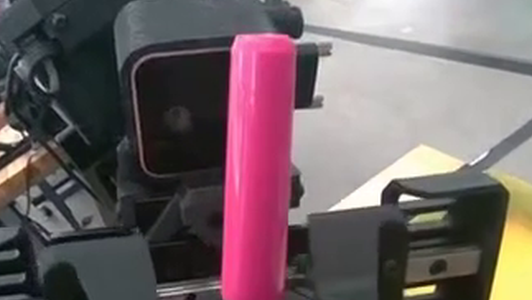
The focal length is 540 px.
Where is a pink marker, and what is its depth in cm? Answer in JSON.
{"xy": [262, 51], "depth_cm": 8.2}
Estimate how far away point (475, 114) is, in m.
2.29
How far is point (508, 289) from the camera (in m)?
0.58
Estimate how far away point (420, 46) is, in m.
2.94
